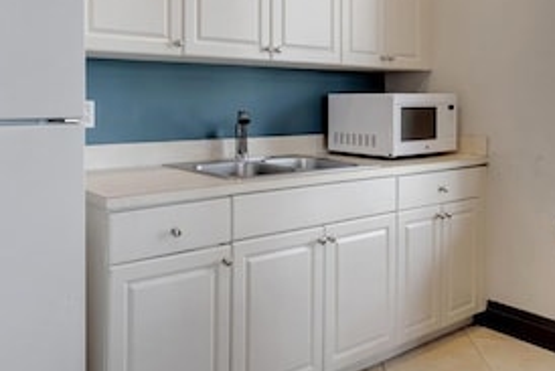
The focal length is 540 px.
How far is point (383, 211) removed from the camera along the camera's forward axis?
2334 mm

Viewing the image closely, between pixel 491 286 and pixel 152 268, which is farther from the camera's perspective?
pixel 491 286

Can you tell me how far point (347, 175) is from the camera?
215 cm

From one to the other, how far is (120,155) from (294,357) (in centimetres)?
99

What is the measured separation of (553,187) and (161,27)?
6.14ft

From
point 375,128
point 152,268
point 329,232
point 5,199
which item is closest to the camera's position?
point 5,199

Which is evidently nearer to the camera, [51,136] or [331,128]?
[51,136]

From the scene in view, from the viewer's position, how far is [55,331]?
126 centimetres

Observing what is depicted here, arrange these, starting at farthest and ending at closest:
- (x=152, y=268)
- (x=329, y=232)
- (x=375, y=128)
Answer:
(x=375, y=128)
(x=329, y=232)
(x=152, y=268)

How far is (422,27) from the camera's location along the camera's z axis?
2.84 metres

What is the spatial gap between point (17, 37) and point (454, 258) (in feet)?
7.24

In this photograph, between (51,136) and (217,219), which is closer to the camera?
(51,136)

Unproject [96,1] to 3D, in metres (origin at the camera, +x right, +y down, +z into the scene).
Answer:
(-0.61, -0.61, 1.68)

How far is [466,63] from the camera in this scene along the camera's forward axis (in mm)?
2797

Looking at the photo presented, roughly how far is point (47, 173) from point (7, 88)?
212mm

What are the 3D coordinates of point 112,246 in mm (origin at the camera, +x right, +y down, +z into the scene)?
(-477, 165, 1547)

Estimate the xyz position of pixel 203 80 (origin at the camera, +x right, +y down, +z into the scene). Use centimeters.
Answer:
(-34, -48, 235)

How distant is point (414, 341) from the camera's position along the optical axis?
102 inches

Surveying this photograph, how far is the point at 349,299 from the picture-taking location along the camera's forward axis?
2250 millimetres

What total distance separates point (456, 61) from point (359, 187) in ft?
3.51

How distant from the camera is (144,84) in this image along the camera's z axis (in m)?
2.16

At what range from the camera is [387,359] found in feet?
8.25

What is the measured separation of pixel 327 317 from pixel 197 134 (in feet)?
2.95
